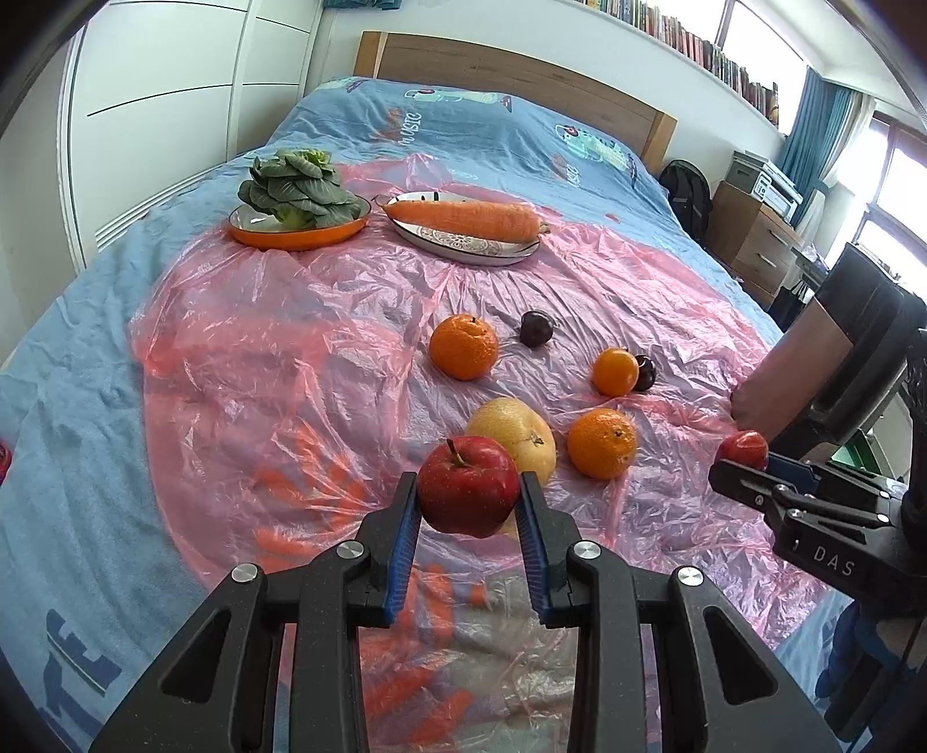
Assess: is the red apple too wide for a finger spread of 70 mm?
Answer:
No
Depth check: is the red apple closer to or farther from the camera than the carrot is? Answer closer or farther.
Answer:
Closer
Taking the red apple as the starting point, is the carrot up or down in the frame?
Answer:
Up
